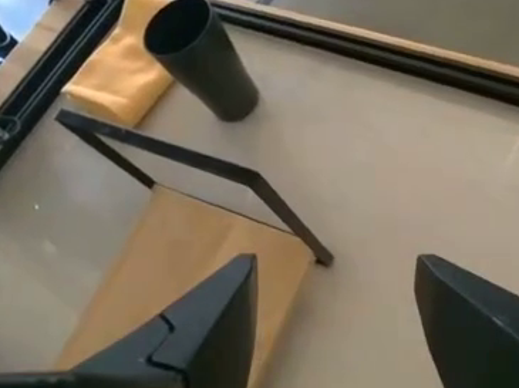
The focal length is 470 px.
- Estimate how much forward motion is left before the fingertips draw even with the black cup @ [211, 81].
(A) 18 centimetres
(B) 4 centimetres
(C) 39 centimetres
(D) 8 centimetres
- (C)
- I'm aiming for the black cup @ [211, 81]: left or right from here?
(A) left
(B) right
- (A)
